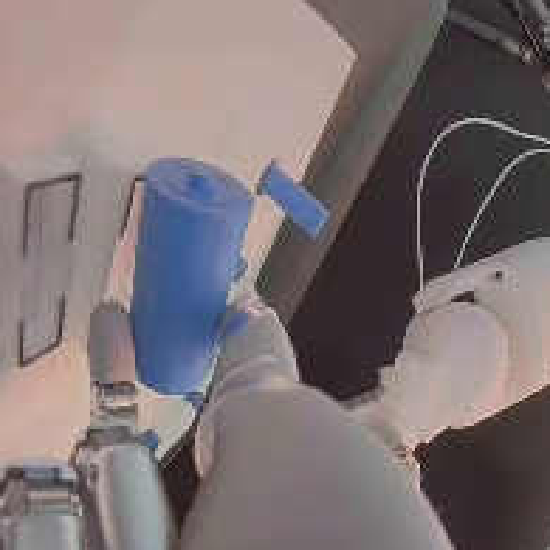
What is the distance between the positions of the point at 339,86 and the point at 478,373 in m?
0.22

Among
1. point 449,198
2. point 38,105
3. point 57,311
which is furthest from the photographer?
point 449,198

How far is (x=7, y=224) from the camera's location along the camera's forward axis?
3.49 inches

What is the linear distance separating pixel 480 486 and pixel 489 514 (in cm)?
8.2

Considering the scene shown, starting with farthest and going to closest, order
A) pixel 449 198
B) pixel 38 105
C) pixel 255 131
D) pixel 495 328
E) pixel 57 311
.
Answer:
pixel 449 198 > pixel 495 328 > pixel 255 131 > pixel 57 311 > pixel 38 105

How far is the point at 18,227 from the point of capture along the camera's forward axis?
0.09m

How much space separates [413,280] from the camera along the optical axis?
72.0 cm

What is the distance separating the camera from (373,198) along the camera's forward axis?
71.6cm

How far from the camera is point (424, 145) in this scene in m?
0.67

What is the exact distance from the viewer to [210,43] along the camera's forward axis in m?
0.14

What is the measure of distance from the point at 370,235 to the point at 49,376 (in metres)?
0.65

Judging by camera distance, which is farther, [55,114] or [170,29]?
[170,29]

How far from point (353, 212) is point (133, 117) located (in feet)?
2.09

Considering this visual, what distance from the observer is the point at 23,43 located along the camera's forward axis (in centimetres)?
7.7

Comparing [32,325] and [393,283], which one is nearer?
[32,325]

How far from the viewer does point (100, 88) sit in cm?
10.6

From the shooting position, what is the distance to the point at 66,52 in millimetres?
90

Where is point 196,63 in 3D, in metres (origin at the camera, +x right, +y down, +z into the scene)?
(-0.027, -0.066, 0.142)

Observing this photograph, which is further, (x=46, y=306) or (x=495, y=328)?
(x=495, y=328)

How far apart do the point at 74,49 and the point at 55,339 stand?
77 millimetres

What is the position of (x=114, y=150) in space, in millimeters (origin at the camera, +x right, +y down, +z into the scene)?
(-52, -36, 123)

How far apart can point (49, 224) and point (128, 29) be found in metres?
0.05

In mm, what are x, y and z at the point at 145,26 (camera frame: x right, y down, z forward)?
(-36, -64, 111)
